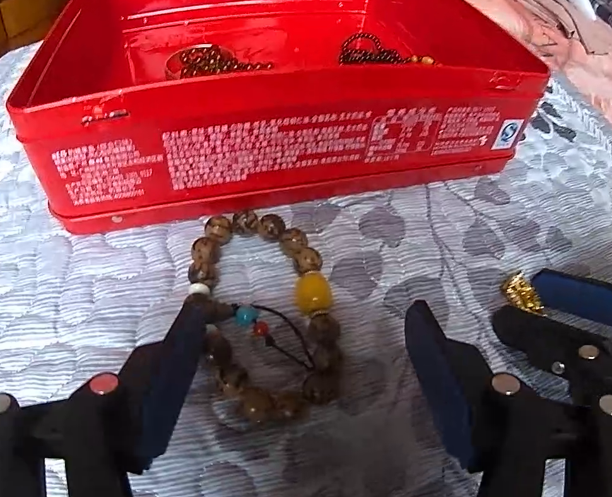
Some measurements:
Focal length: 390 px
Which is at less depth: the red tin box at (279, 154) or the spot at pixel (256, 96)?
spot at pixel (256, 96)

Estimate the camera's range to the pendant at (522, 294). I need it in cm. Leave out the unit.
15.2

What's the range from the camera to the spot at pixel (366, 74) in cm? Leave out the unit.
12.6

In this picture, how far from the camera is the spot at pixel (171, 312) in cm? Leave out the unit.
13.7

